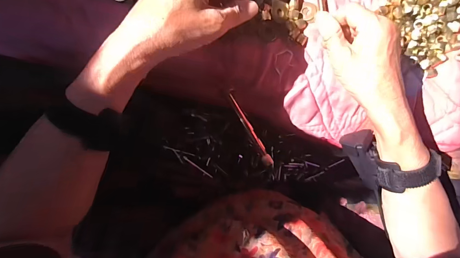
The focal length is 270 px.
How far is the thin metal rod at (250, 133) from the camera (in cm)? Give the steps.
Edges: (228, 94), (271, 166)
True size ≈ 10.2 cm
Apparent size = √((271 - 228)² + (166 - 94)²) = 84 px
Distance = focal length · true size / apparent size = 270 · 10.2 / 84 = 32.8 cm
